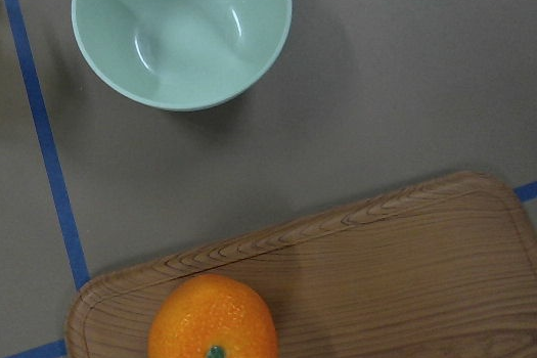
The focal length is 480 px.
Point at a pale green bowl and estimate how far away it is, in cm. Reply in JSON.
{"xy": [181, 8], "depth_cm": 34.3}
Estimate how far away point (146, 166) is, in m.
0.32
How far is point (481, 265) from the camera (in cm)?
29.4
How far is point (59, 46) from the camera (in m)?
0.35
